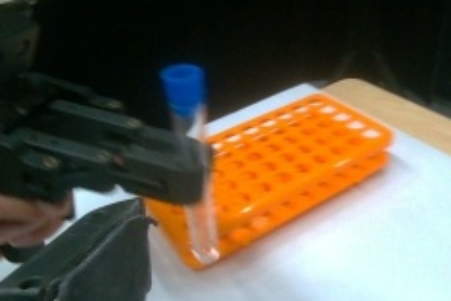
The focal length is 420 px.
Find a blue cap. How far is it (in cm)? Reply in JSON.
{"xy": [183, 75], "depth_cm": 18.3}
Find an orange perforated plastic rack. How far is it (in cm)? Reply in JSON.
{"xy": [302, 152], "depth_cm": 41.3}
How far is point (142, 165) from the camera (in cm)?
19.4
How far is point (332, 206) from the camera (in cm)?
41.4
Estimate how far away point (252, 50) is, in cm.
122.6
